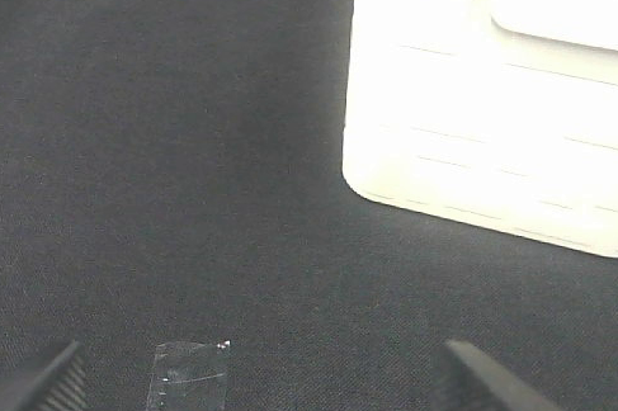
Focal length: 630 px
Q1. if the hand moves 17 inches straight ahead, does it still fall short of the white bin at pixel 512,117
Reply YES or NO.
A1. NO

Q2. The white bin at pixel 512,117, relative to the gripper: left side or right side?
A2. It's right for the white bin at pixel 512,117.

